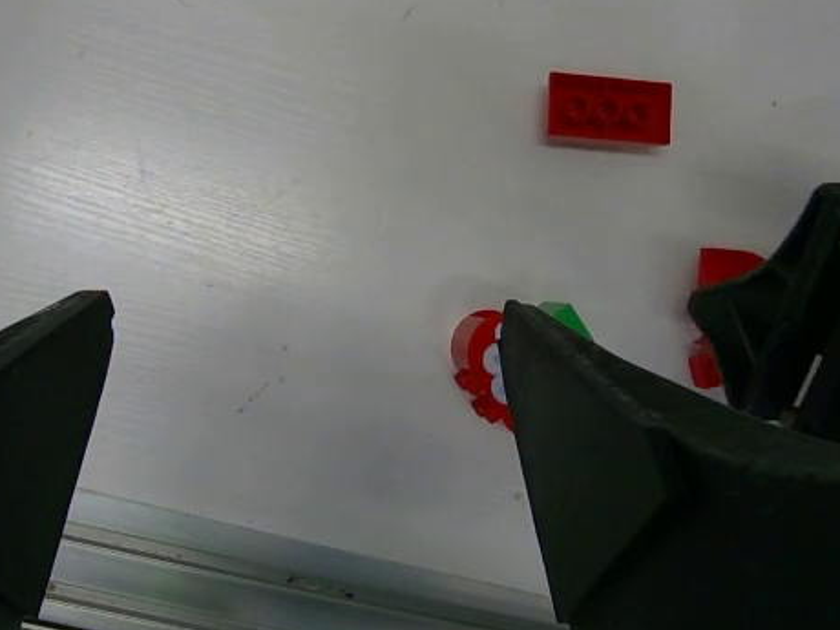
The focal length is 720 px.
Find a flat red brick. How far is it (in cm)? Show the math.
Position in the image: (609, 108)
Edges: (546, 106), (671, 118)
Apparent size = √((671 - 546)² + (118 - 106)²) = 126 px
Physical size ≈ 6.4 cm
Distance = focal length · physical size / apparent size = 720 · 6.4 / 126 = 36.6 cm
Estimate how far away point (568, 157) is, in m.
0.372
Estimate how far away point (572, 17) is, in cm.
37.8
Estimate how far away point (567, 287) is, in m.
0.368
